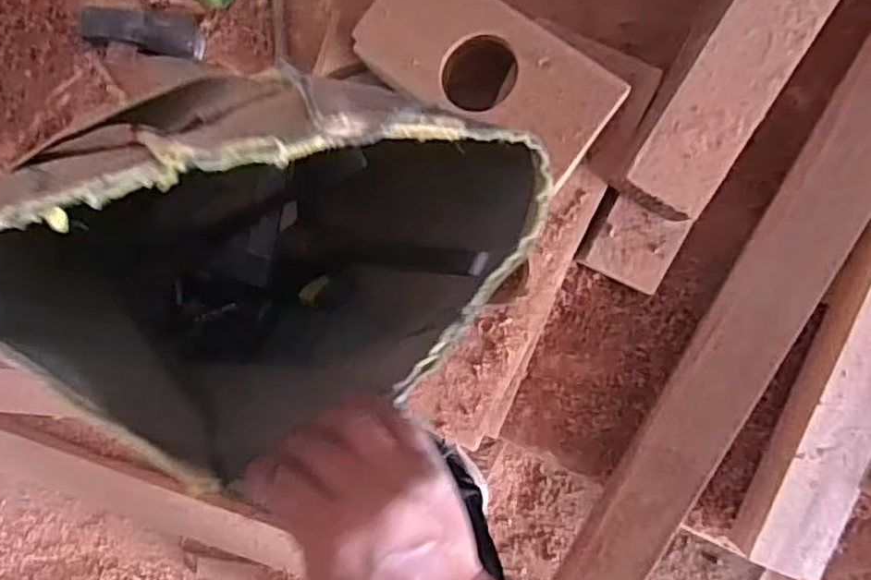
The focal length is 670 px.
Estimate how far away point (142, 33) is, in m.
0.688
